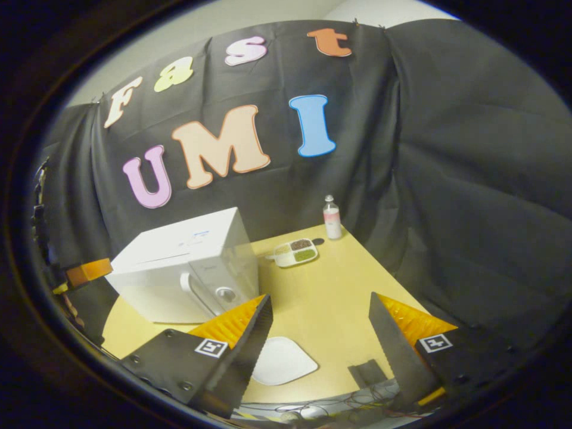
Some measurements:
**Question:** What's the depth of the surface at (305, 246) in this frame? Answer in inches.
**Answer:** 28.5 inches

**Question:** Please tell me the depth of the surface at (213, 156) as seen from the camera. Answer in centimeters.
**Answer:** 71.2 centimeters

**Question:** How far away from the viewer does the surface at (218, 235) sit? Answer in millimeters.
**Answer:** 426 millimeters

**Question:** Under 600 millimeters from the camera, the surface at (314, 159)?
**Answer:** No

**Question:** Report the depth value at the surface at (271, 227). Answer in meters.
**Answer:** 0.864 meters

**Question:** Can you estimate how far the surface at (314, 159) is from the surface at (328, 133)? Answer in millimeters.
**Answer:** 148 millimeters

